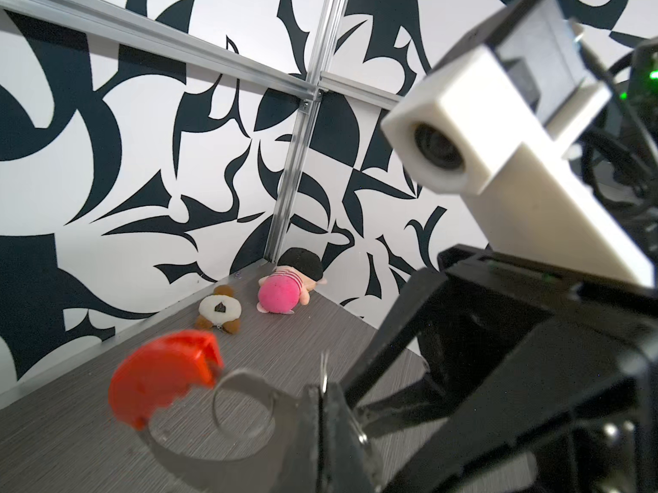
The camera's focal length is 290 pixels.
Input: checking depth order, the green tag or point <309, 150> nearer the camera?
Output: Not in the image
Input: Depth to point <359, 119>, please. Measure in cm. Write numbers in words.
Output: Sixty-five centimetres
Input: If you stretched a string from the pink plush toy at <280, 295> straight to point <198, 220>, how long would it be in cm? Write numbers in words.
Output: Twenty-two centimetres
